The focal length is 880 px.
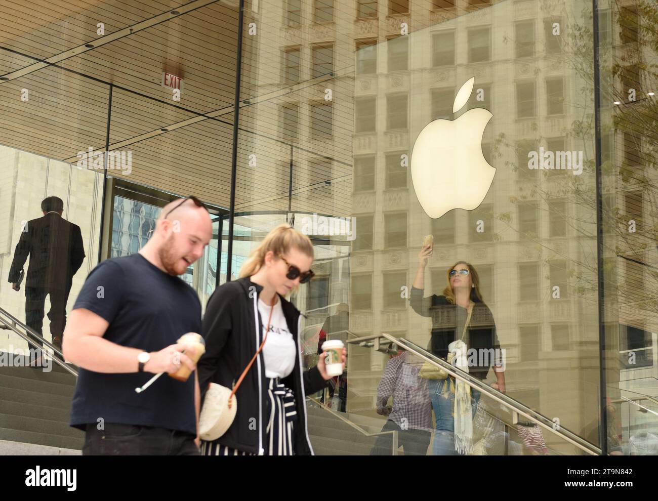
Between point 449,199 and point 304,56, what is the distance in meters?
1.80

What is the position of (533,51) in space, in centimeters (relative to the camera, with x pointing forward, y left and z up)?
(688, -160, 156)

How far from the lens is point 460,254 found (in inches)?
268

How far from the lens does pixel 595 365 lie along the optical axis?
6.13 meters

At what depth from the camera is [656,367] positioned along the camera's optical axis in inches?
238

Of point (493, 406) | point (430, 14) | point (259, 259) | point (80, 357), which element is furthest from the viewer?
point (430, 14)

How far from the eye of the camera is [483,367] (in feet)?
20.6

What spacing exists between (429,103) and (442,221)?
1.00 metres

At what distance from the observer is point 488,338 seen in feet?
21.0

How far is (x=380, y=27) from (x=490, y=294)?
2.54m

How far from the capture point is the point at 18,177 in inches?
319

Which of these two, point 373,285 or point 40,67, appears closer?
point 373,285

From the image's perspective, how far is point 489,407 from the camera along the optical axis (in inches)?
240

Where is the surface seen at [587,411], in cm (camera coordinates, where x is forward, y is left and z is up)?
(600, -176, -110)

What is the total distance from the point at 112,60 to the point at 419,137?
3.29 metres

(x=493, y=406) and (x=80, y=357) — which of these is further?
(x=493, y=406)

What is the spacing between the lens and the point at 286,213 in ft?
23.8

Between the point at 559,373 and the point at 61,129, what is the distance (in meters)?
5.08

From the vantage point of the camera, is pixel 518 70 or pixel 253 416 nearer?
pixel 253 416

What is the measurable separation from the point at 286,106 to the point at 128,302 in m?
4.70

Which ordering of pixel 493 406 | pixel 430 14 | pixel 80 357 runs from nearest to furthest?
pixel 80 357, pixel 493 406, pixel 430 14

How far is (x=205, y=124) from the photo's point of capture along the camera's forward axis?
7914mm

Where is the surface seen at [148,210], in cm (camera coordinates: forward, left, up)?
(763, 157, 35)
